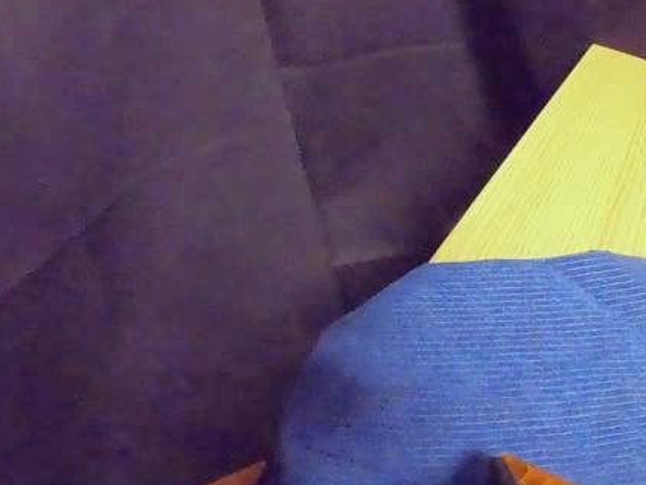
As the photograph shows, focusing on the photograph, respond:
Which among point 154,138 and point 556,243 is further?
point 154,138

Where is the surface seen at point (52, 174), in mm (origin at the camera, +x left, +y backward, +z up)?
(224, -358, 71)

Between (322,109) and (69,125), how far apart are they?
295mm

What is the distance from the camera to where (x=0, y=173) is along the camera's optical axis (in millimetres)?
324

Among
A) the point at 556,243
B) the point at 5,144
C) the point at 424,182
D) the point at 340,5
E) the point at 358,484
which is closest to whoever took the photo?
the point at 358,484

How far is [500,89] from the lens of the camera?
536 millimetres

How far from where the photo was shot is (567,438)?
14.6 centimetres

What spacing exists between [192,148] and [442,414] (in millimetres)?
388

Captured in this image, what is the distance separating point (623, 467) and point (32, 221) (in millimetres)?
428

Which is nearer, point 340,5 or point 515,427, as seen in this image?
point 515,427

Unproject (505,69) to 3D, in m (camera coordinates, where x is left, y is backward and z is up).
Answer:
(-0.203, -0.510, 0.236)

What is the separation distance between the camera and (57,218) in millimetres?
370

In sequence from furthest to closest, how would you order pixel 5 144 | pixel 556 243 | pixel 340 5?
pixel 340 5 → pixel 5 144 → pixel 556 243

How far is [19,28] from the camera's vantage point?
29.1 centimetres

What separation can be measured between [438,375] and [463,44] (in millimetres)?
482

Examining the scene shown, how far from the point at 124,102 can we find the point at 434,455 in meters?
0.390

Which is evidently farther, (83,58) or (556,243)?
(83,58)

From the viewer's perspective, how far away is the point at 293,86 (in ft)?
1.725

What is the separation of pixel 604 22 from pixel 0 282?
0.609 meters

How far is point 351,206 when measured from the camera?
664 mm

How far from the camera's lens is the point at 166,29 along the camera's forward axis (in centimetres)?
38.6

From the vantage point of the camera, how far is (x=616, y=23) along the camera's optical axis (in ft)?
1.240

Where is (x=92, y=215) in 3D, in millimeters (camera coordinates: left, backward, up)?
(203, -397, 32)
